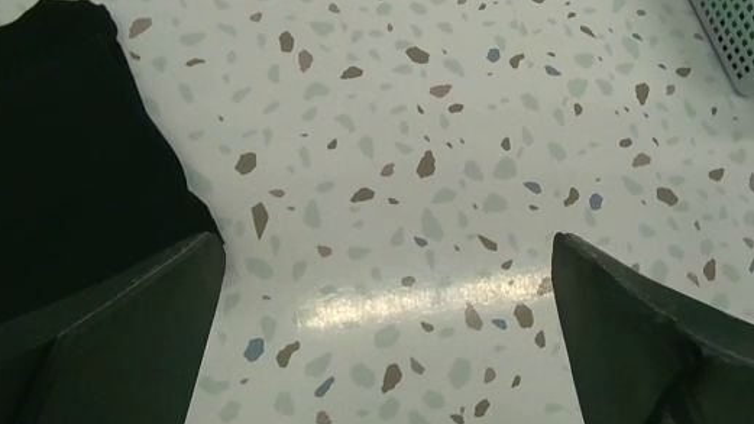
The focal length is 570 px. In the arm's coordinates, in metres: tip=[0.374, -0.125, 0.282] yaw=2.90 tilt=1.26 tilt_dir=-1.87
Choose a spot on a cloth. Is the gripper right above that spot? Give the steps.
Cloth: at (67, 188)
Where the gripper would land: (325, 343)
Offset right in the picture ≈ -0.180 m
Offset up in the picture ≈ 0.093 m
Picture right, in the arm's axes = (cos(yaw), sin(yaw)) = (cos(2.90), sin(2.90)) = (-0.971, 0.239)
Picture up, in the arm's axes = (-sin(yaw), cos(yaw)) = (-0.239, -0.971)
Move = offset right × picture right + offset up × picture up = -0.180 × (-0.971, 0.239) + 0.093 × (-0.239, -0.971) = (0.153, -0.133) m
Goal = tip + move = (0.374, -0.125) + (0.153, -0.133) = (0.527, -0.258) m
Length of the move = √(0.153² + (-0.133)²) = 0.203 m
Lined up (within 0.02 m)? 0.203 ≥ 0.02, so no
